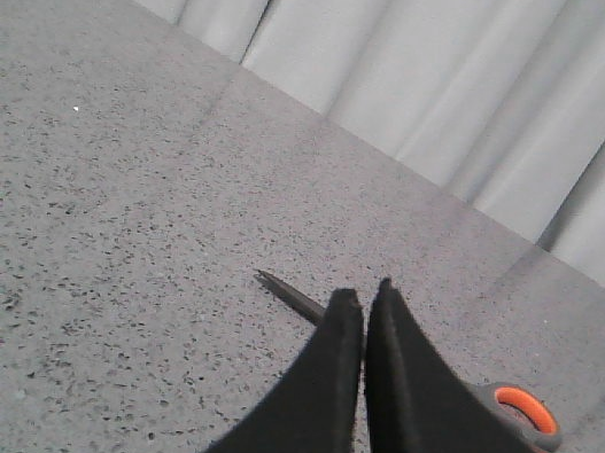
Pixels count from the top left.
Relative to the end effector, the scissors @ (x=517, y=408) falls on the right.
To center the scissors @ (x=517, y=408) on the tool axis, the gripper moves 3.5 in to the right and 6.8 in down.
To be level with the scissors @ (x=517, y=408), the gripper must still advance 6.3 in.
